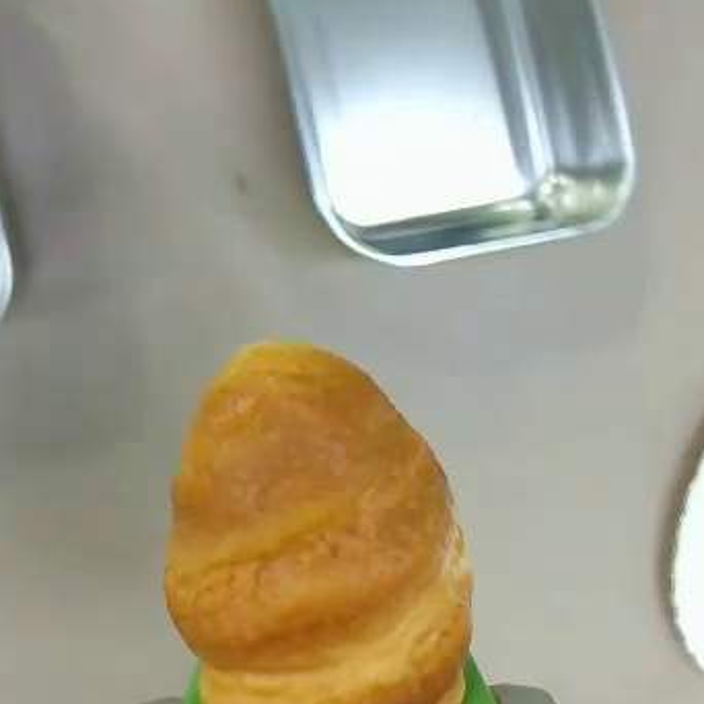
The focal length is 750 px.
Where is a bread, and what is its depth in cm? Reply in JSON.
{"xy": [318, 577], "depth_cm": 9.7}
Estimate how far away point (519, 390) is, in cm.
33.2
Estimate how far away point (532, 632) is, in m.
0.368
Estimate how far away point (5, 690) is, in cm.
34.5
